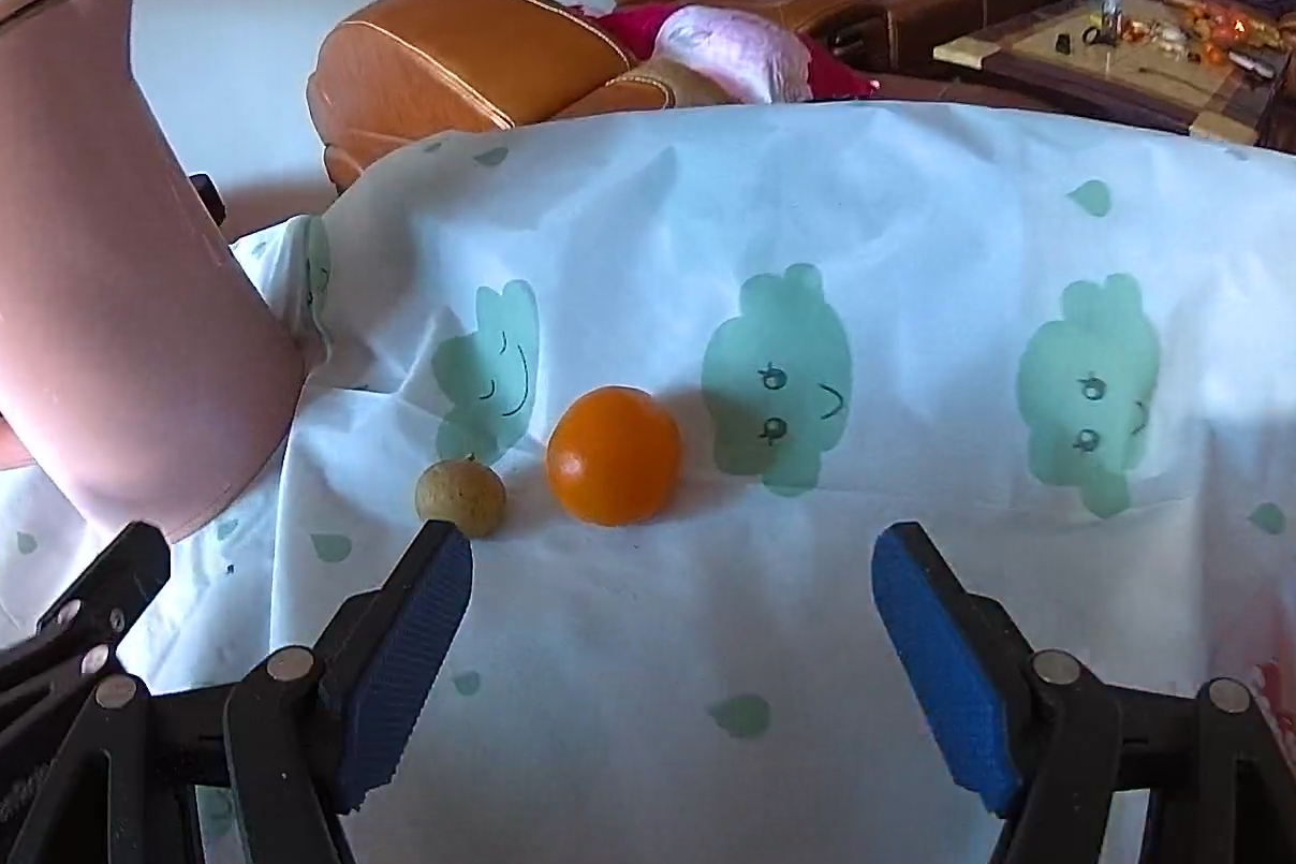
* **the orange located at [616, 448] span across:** 3.6 centimeters
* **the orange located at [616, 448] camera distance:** 16.9 centimeters
